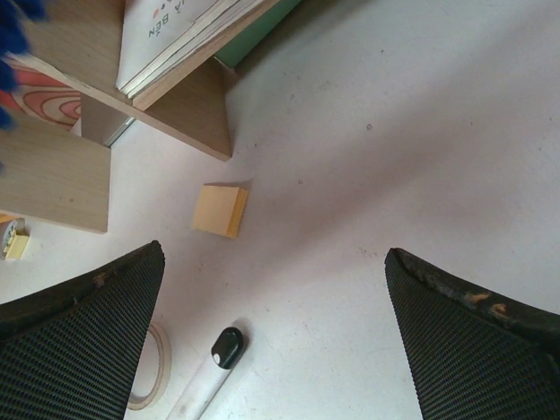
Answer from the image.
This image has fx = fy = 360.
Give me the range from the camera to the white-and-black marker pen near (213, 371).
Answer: 31 centimeters
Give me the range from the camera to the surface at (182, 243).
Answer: 41 centimeters
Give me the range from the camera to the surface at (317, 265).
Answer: 30 centimeters
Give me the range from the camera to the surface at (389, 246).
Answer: 27 centimeters
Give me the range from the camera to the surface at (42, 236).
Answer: 66 centimeters
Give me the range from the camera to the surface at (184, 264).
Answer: 40 centimeters
